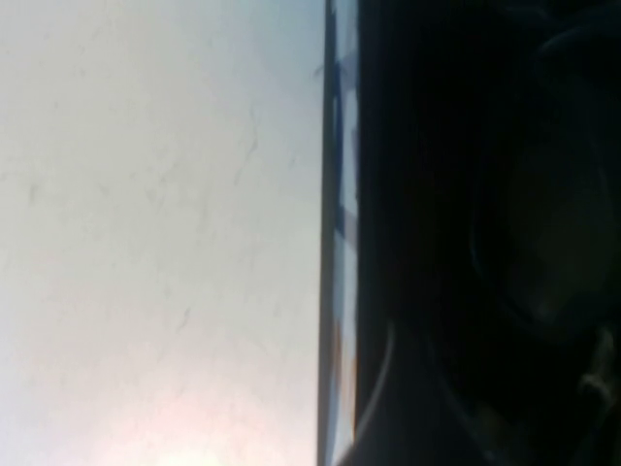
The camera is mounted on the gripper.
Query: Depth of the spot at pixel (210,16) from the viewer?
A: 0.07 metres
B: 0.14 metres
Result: B
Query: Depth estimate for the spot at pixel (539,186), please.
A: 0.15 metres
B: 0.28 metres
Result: A
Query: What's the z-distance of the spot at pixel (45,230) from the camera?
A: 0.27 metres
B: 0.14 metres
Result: B
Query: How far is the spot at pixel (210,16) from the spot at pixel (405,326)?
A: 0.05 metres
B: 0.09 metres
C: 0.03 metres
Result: B
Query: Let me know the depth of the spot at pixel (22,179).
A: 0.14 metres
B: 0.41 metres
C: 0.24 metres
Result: A
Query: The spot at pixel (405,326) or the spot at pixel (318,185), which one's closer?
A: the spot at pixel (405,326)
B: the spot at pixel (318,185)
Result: A
